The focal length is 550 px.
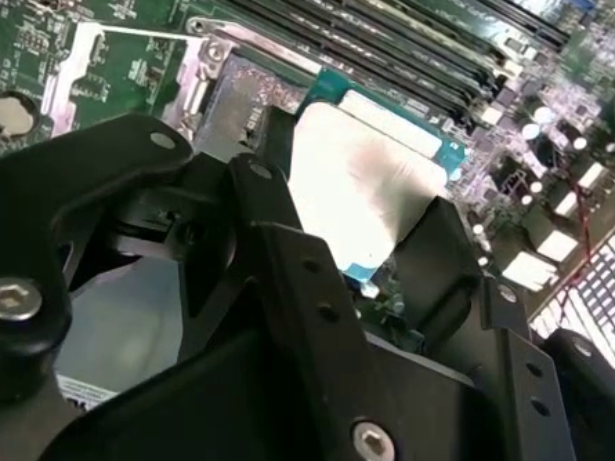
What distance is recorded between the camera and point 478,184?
0.28m

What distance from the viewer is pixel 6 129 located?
267 millimetres

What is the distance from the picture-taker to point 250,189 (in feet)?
0.33

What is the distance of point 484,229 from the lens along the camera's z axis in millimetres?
296

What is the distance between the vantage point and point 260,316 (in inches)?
3.30

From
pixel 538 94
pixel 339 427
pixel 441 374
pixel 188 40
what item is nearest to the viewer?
pixel 339 427

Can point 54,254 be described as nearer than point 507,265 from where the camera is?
Yes

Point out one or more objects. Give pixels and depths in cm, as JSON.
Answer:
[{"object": "cpu", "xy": [358, 177], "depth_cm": 14.5}]

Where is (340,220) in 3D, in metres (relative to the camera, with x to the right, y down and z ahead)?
(0.009, -0.003, 0.153)

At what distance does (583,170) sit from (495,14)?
8.8 cm

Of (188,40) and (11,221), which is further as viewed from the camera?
(188,40)

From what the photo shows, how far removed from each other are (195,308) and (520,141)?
0.699 feet

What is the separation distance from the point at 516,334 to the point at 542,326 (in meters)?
0.20

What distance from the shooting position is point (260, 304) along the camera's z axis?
3.32 inches

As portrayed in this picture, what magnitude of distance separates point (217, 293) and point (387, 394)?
3.9 cm

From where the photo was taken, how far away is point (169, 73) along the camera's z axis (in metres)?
0.26

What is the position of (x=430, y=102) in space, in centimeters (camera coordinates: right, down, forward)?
(5.7, -6.0, 25.4)

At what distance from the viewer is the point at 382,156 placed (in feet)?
0.46
